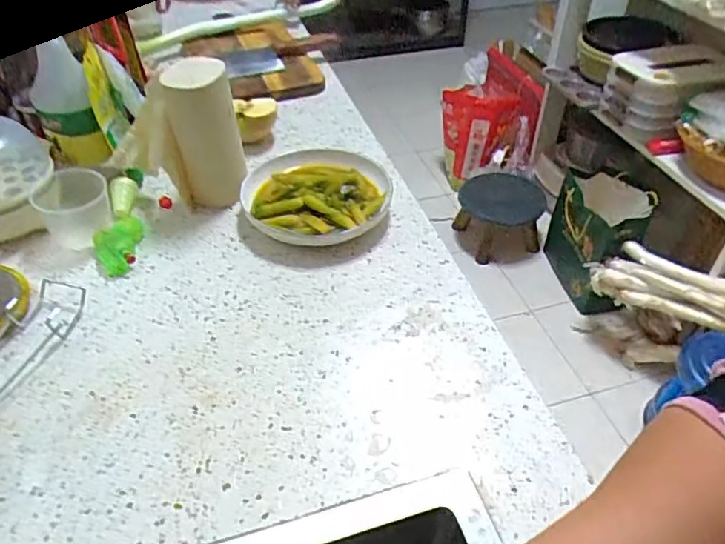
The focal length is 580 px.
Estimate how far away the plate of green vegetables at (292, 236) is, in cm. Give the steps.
Endpoints: (239, 197), (392, 197)
Actual size ≈ 19.7 cm
Apparent size = 392 - 239 = 153 px
Distance from the camera = focal length * actual size / apparent size = 580 * 19.7 / 153 = 74.7 cm
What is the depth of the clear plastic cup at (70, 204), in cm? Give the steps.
Endpoints: (29, 201), (110, 201)
Actual size ≈ 9.5 cm
Apparent size = 110 - 29 = 81 px
Distance from the camera = focal length * actual size / apparent size = 580 * 9.5 / 81 = 68.0 cm
